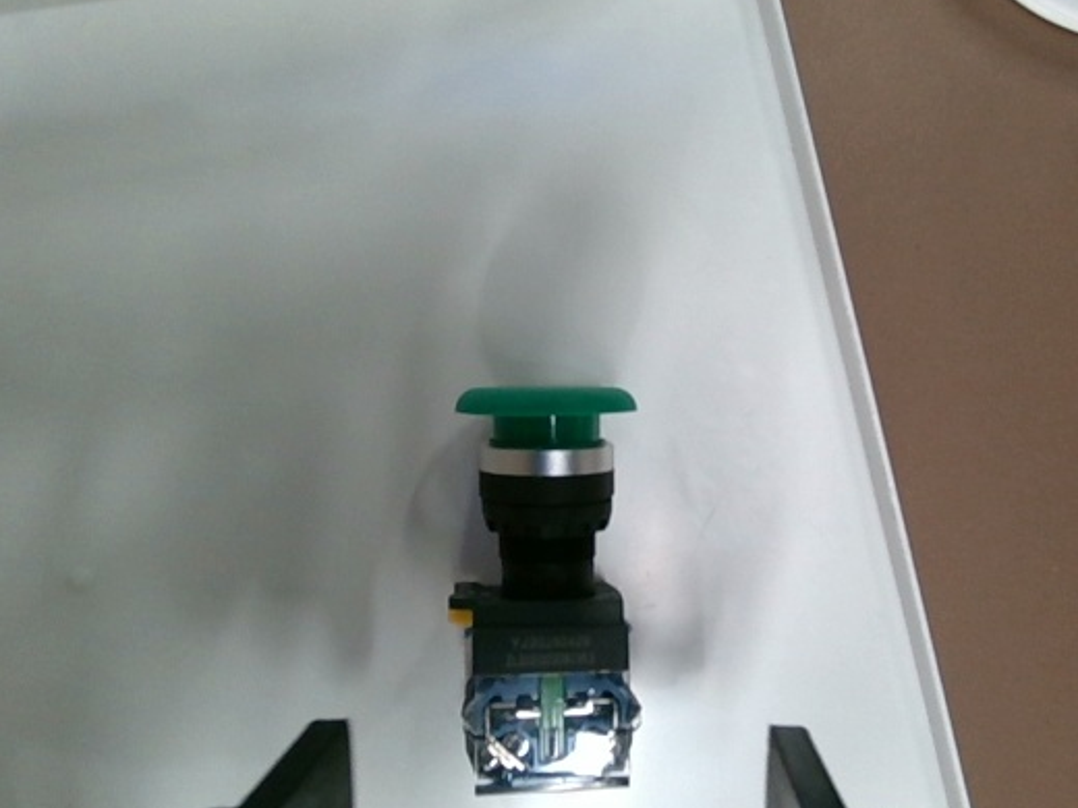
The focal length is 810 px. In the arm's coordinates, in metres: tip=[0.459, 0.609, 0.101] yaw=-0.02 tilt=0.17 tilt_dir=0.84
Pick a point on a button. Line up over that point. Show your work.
Button: pixel (550, 585)
Spot straight below the gripper: (560, 713)
Error right in the image ≈ -0.002 m
Error up in the image ≈ 0.030 m
Image right, in the arm's axes = (cos(yaw), sin(yaw)) = (cos(-0.02), sin(-0.02)) = (1.000, -0.020)
Image up, in the arm's axes = (-sin(yaw), cos(yaw)) = (0.020, 1.000)
Move = error right · image right + error up · image up = -0.002 · (1.000, -0.020) + 0.030 · (0.020, 1.000) = (-0.001, 0.030) m
New position = tip + move = (0.459, 0.609) + (-0.001, 0.030) = (0.458, 0.639) m
Length of the move = √((-0.001)² + 0.030²) = 0.030 m
Lined up before the move (within 0.02 m)? 0.030 ≥ 0.02, so no
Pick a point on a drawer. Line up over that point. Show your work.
Drawer: pixel (222, 274)
Spot straight below the gripper: (560, 713)
Error right in the image ≈ -0.083 m
Error up in the image ≈ 0.108 m
Image right, in the arm's axes = (cos(yaw), sin(yaw)) = (cos(-0.02), sin(-0.02)) = (1.000, -0.020)
Image up, in the arm's axes = (-sin(yaw), cos(yaw)) = (0.020, 1.000)
Move = error right · image right + error up · image up = -0.083 · (1.000, -0.020) + 0.108 · (0.020, 1.000) = (-0.081, 0.110) m
New position = tip + move = (0.459, 0.609) + (-0.081, 0.110) = (0.378, 0.719) m
Length of the move = √((-0.081)² + 0.110²) = 0.137 m
Lined up before the move (within 0.02 m)? 0.137 ≥ 0.02, so no
